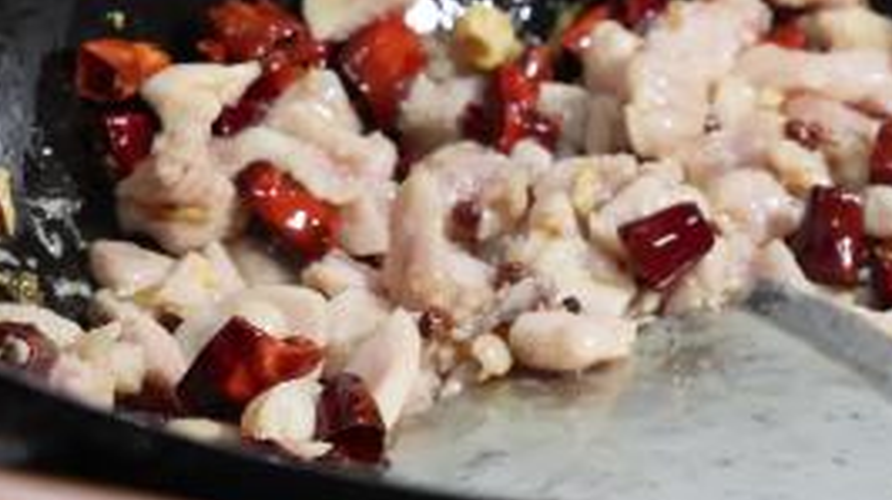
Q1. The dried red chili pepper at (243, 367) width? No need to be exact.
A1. 0.01 meters

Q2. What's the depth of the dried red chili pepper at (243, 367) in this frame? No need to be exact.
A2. 0.65 meters

